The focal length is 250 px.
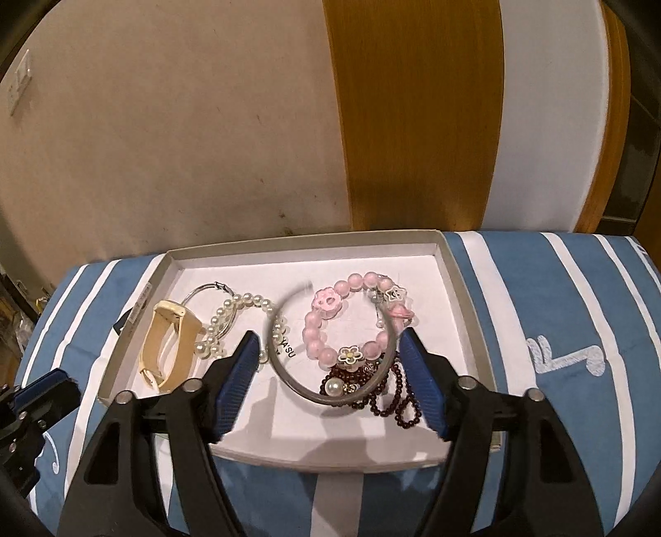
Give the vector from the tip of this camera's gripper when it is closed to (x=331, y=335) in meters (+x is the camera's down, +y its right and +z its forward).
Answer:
(0.014, 0.001, 0.061)

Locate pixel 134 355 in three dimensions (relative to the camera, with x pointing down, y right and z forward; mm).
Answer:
(85, -190, 185)

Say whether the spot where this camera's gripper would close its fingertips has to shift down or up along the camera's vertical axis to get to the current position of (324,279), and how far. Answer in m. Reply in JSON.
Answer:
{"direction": "up", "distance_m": 0.027}

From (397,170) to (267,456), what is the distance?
0.266 metres

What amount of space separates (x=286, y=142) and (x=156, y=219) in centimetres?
23.6

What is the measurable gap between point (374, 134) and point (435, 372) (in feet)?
0.685

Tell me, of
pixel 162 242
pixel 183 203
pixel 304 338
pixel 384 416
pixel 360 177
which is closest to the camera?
pixel 384 416

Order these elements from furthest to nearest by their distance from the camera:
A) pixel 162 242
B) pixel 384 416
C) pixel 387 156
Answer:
pixel 162 242
pixel 387 156
pixel 384 416

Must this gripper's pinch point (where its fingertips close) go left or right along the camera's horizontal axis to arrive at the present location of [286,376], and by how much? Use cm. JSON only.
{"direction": "left", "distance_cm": 3.1}

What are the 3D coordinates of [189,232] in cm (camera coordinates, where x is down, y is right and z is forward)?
(-5.3, -20.5, 33.2)

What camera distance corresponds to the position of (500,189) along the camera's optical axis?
0.242 meters

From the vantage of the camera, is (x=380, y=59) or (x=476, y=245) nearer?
(x=380, y=59)

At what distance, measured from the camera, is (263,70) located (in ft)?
0.599

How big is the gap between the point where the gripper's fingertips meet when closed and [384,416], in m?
0.067

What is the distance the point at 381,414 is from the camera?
141 mm

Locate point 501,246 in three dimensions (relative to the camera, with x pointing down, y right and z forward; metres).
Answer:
(-0.024, 0.190, 0.235)

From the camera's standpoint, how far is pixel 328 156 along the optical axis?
0.248m

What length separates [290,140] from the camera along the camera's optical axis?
23.7 centimetres

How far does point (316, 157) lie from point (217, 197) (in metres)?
0.136

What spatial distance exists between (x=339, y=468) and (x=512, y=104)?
0.343m

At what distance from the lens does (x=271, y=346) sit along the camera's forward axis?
0.188 m

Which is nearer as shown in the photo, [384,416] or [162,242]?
[384,416]

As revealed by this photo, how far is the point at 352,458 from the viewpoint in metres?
0.123

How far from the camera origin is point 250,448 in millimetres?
132

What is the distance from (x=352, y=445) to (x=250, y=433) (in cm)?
6.8

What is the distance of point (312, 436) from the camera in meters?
0.137

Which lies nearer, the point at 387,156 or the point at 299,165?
the point at 387,156
